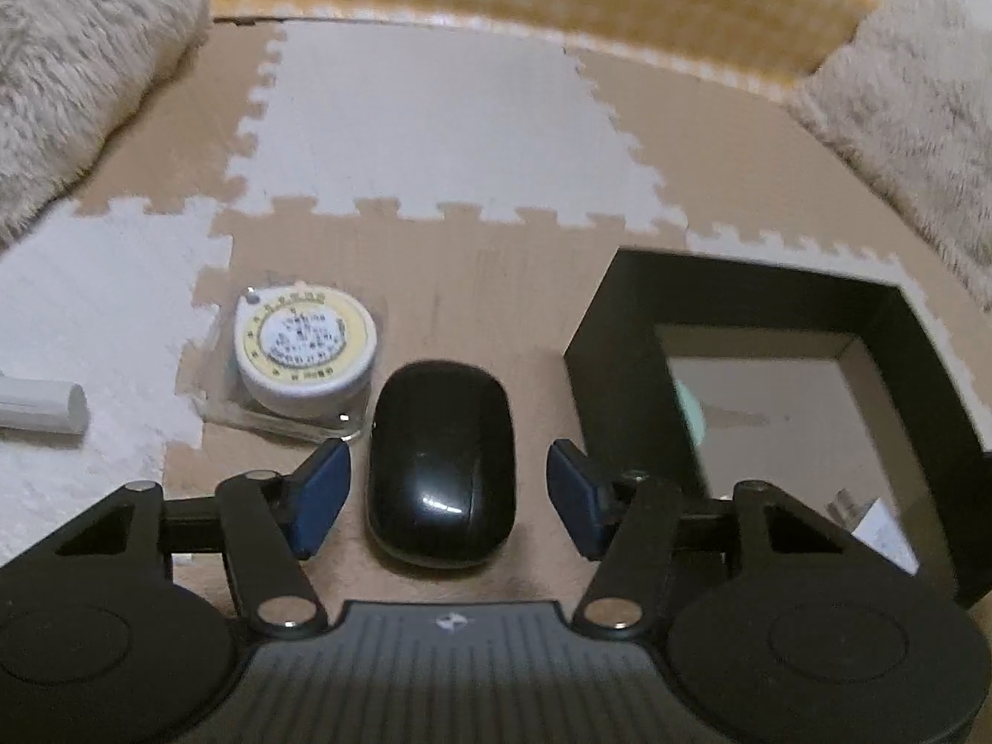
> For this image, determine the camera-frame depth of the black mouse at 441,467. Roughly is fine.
18 cm.
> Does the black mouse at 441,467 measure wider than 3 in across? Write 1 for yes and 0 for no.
0
